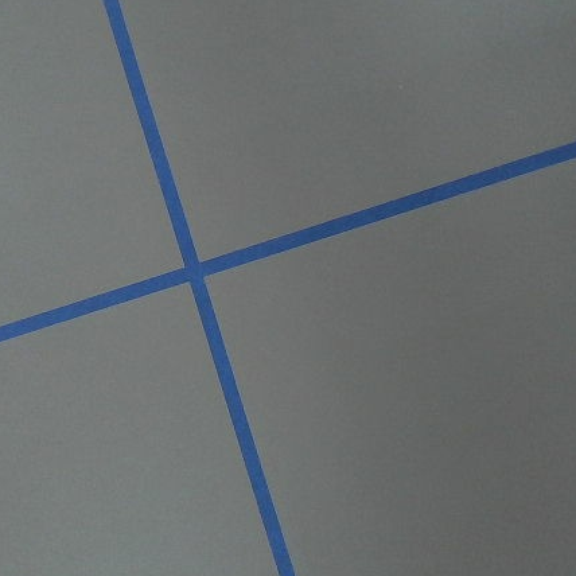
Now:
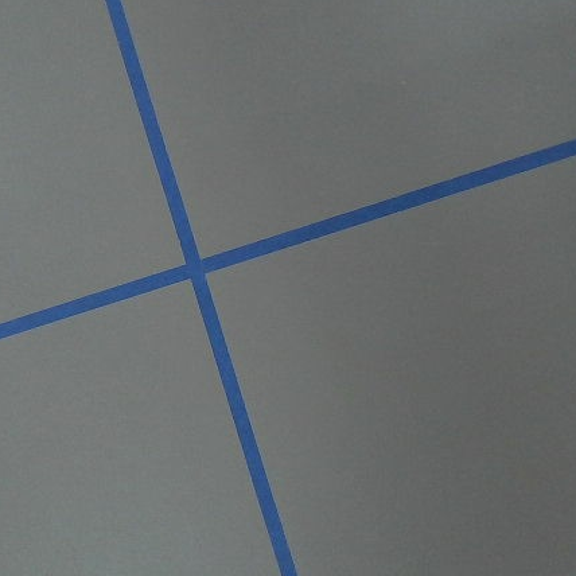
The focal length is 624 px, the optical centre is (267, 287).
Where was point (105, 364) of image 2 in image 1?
[105, 366]
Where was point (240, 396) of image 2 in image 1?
[239, 398]
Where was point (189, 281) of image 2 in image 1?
[188, 284]
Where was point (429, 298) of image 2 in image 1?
[428, 300]
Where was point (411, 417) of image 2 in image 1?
[409, 420]
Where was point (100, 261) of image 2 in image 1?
[99, 264]
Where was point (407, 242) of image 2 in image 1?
[405, 245]
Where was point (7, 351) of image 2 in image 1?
[7, 354]
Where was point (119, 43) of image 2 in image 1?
[118, 47]
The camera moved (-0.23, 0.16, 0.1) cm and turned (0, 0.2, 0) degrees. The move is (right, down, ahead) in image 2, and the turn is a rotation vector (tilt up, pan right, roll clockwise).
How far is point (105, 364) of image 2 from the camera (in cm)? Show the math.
Same point in image 1: (105, 366)
Lens distortion: small
With the camera's turn undone = (105, 366) rotated by (0, -0.2, 0) degrees = (103, 366)
Shift in x = 103 - 105 = -2 px, too small to triangulate
Depth by eye ≈ 42.5 cm
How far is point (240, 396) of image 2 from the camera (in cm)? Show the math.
Same point in image 1: (239, 398)
Lens distortion: small
With the camera's turn undone = (239, 398) rotated by (0, -0.2, 0) degrees = (237, 398)
Shift in x = 237 - 240 = -3 px, too small to triangulate
Depth by eye ≈ 41.8 cm
